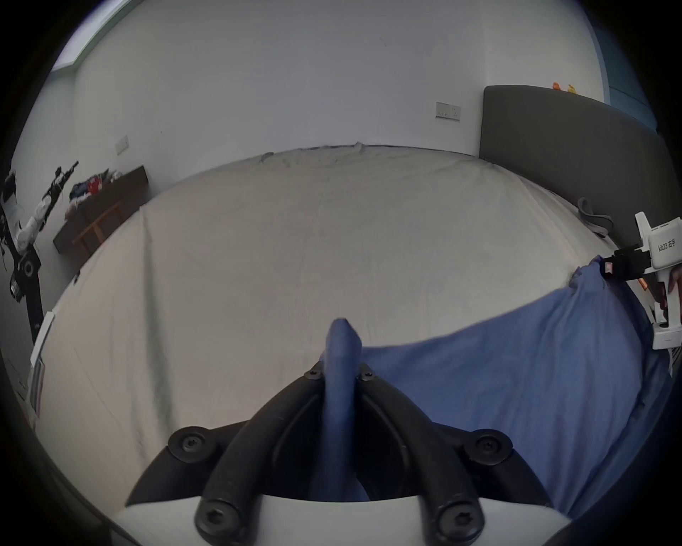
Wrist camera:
> In three-dimensional space, how far apart are the surface at column 169, row 222 and the surface at column 405, row 231? Tell me briefly.
Around 55.6 cm.
> In three-dimensional space, how far apart are the surface at column 238, row 113 and the surface at column 226, row 137? Tell me briefly.
Around 15.3 cm.
> In three-dimensional space, how far apart are the surface at column 468, row 154 and the surface at column 492, row 253? Tell me briefly.
Around 123.5 cm.
> How much extra depth does the surface at column 238, row 113 have over the surface at column 405, row 231? Tell me briefly.
The surface at column 238, row 113 sits 51.3 cm further back.
> 20 cm — is the surface at column 169, row 222 closer than that to the camera? True or false?
False.
> For the surface at column 226, row 137 and the surface at column 246, row 354, whose distance to the camera is larger? Tell me briefly.
The surface at column 226, row 137, I'd say.
> Need the farther of the surface at column 492, row 253 and the surface at column 468, row 154 from the camera. Tell me briefly.
It's the surface at column 468, row 154.
